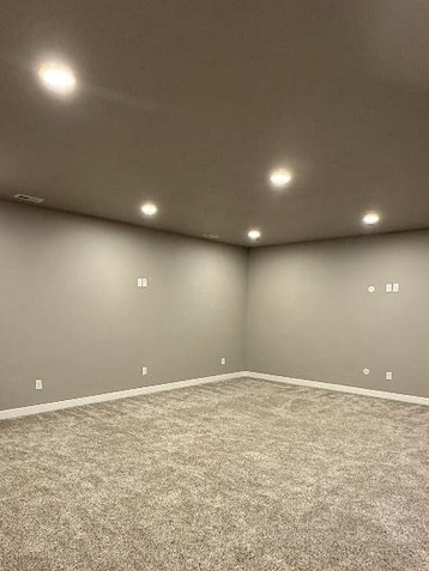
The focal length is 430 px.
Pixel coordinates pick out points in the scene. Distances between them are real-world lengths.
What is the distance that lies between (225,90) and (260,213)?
3047mm

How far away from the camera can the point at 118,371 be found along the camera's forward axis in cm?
606

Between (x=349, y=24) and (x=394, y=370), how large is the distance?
5.41 meters

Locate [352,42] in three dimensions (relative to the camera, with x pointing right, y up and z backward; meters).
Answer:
(0.61, 1.04, -2.13)

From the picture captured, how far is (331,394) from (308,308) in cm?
156

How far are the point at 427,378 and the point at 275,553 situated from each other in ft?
15.7

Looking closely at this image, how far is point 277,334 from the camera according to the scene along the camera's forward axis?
7.74 meters

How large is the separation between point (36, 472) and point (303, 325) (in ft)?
17.1

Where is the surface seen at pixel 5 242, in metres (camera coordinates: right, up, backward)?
(-2.41, 0.44, -5.04)

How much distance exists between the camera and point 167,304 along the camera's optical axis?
6808mm

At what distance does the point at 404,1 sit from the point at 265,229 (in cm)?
466

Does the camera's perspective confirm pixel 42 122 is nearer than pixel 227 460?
Yes

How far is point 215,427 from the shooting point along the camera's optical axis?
4580 mm

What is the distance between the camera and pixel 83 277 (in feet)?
18.9

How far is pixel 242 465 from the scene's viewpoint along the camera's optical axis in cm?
344

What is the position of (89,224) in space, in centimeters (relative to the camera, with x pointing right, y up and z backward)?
(-167, 75, -589)

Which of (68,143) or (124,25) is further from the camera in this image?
(68,143)

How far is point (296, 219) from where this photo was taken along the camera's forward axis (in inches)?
231

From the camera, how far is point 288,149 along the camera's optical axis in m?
3.41

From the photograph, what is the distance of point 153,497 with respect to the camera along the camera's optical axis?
2.77 meters

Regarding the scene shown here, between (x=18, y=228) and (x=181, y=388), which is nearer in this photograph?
(x=18, y=228)

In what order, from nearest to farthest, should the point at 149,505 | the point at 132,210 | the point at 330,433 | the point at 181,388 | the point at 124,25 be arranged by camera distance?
the point at 124,25
the point at 149,505
the point at 330,433
the point at 132,210
the point at 181,388

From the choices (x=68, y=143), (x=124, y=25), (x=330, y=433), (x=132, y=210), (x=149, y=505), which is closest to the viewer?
(x=124, y=25)
